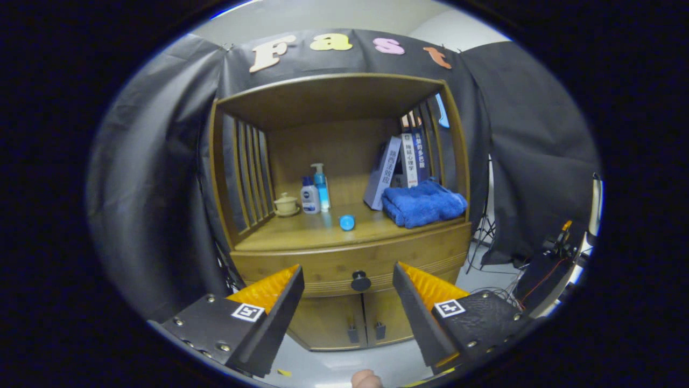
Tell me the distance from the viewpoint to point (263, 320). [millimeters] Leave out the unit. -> 61
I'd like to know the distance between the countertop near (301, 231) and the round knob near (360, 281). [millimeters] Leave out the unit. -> 193
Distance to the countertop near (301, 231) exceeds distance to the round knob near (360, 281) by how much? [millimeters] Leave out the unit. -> 106
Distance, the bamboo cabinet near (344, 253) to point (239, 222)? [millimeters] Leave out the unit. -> 618
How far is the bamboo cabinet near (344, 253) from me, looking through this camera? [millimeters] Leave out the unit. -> 320
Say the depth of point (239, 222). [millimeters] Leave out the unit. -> 693
